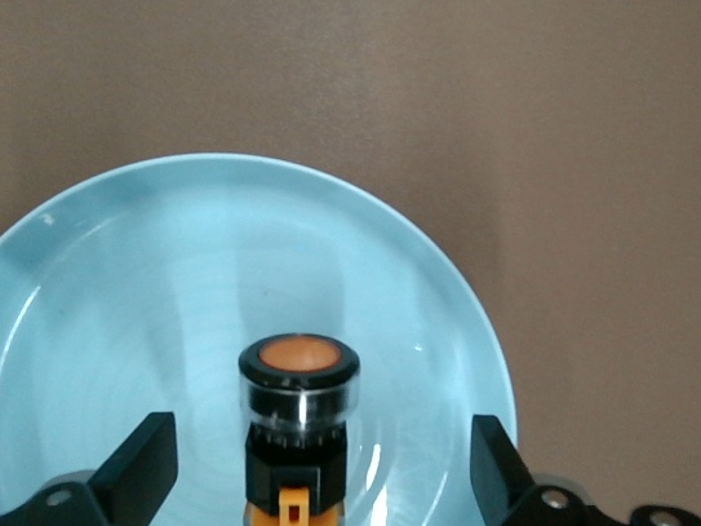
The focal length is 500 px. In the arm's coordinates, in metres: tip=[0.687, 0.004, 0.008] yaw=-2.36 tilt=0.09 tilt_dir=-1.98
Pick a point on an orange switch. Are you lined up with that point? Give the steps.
Orange switch: pixel (300, 418)
Going straight down, the gripper lands at: (323, 441)
Gap right in the image ≈ -0.006 m
Gap up in the image ≈ 0.020 m
Image right, in the arm's axes = (cos(yaw), sin(yaw)) = (cos(-2.36), sin(-2.36)) = (-0.710, -0.704)
Image up, in the arm's axes = (-sin(yaw), cos(yaw)) = (0.704, -0.710)
Move = gap right · image right + gap up · image up = -0.006 · (-0.710, -0.704) + 0.020 · (0.704, -0.710) = (0.018, -0.010) m
Target = tip + move = (0.687, 0.004) + (0.018, -0.010) = (0.705, -0.006) m
Length of the move = √(0.018² + (-0.010)²) = 0.021 m
Lined up (within 0.02 m)? 0.021 ≥ 0.02, so no
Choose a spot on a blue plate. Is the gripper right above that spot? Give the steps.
Blue plate: pixel (132, 273)
Going straight down, the gripper lands at: (323, 441)
Gap right in the image ≈ -0.061 m
Gap up in the image ≈ 0.056 m
Image right, in the arm's axes = (cos(yaw), sin(yaw)) = (cos(-2.36), sin(-2.36)) = (-0.710, -0.704)
Image up, in the arm's axes = (-sin(yaw), cos(yaw)) = (0.704, -0.710)
Move = gap right · image right + gap up · image up = -0.061 · (-0.710, -0.704) + 0.056 · (0.704, -0.710) = (0.083, 0.003) m
Target = tip + move = (0.687, 0.004) + (0.083, 0.003) = (0.770, 0.007) m
Length of the move = √(0.083² + 0.003²) = 0.083 m
Lined up (within 0.02 m)? 0.083 ≥ 0.02, so no
